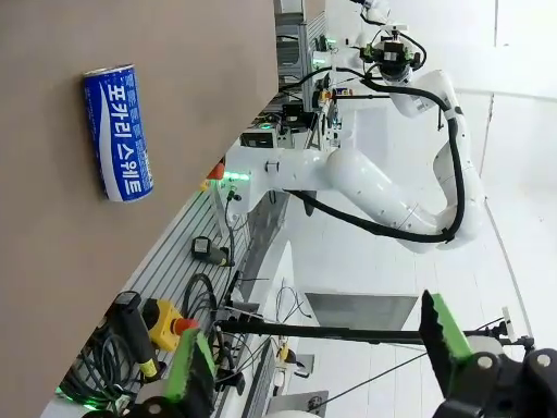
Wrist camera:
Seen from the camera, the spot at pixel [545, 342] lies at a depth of 243 cm.
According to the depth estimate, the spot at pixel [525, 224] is 349 cm from the camera.
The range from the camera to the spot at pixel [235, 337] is 101 cm.
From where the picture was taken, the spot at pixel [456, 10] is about 321 cm away.
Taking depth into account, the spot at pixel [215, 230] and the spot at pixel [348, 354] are 205 cm apart.
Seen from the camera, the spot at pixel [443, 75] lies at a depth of 96 cm.
